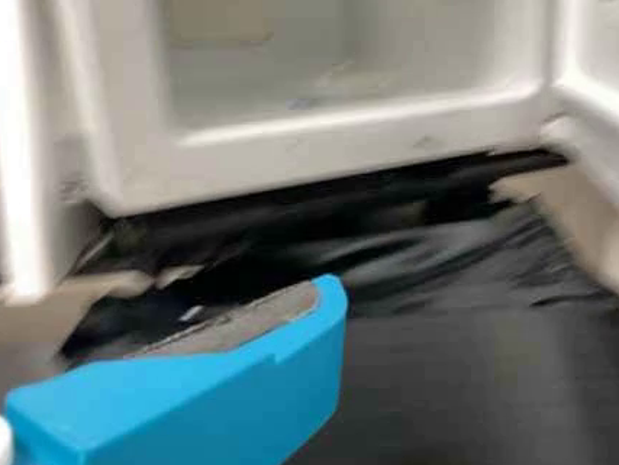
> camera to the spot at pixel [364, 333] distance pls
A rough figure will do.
30 centimeters
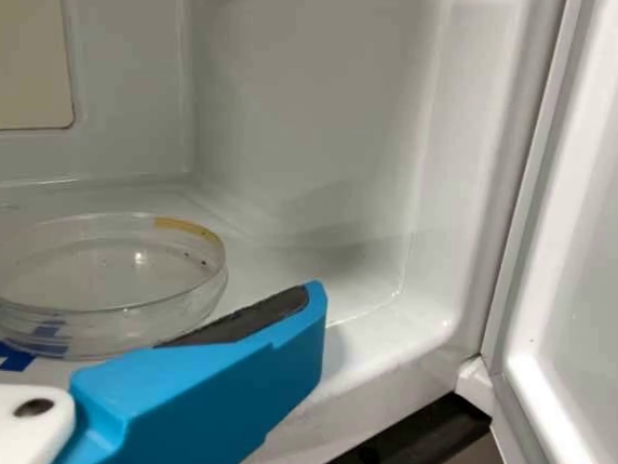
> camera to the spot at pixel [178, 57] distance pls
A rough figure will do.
31 centimeters
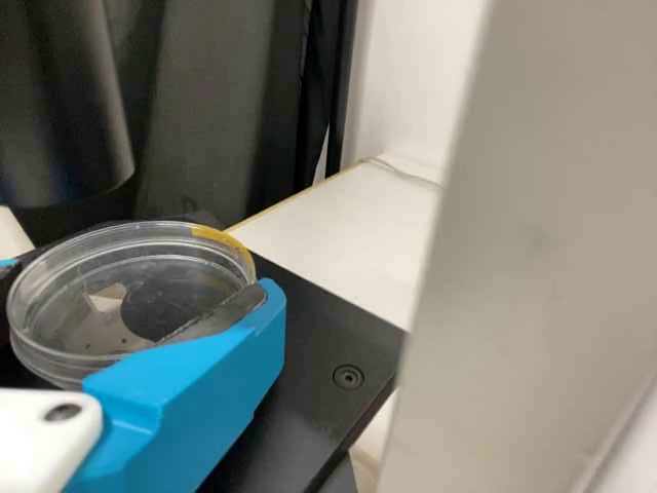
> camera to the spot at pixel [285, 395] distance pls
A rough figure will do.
15 centimeters
